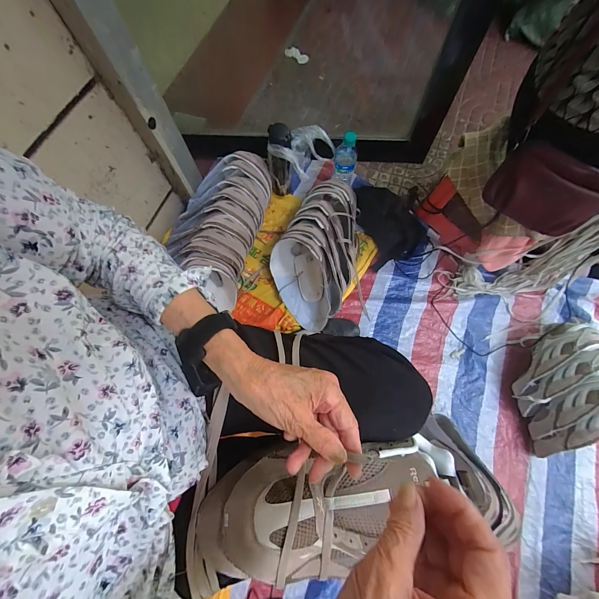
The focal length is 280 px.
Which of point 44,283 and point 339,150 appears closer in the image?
point 44,283

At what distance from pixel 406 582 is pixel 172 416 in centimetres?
22.9

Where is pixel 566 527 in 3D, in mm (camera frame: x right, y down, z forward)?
(629, 537, 665)

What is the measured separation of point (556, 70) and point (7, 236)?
0.83 meters

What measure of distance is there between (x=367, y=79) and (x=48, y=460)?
1577 mm

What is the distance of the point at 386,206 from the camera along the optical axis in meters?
0.88

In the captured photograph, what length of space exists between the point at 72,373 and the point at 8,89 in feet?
1.68

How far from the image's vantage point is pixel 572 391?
0.66 meters

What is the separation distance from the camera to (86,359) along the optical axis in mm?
211

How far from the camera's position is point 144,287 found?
10.86 inches

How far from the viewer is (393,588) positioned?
148mm

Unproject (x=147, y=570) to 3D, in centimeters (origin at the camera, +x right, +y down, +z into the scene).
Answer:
(-14.6, 25.9, 27.0)

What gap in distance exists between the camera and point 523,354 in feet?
2.54

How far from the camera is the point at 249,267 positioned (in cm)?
84.9

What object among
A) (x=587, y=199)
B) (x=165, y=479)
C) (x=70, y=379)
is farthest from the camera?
(x=587, y=199)

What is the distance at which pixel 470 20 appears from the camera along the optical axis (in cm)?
67.6

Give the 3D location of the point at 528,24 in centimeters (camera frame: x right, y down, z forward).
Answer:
(109.8, -131.7, 135.1)

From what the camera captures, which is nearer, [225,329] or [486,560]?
[486,560]

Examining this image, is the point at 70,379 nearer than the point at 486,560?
No

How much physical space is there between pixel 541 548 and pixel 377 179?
1.11 m

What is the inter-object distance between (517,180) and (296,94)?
0.93m

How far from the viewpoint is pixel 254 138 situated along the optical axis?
860 millimetres

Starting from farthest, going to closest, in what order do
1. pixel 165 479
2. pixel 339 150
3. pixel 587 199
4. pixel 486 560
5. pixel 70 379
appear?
pixel 339 150, pixel 587 199, pixel 165 479, pixel 70 379, pixel 486 560
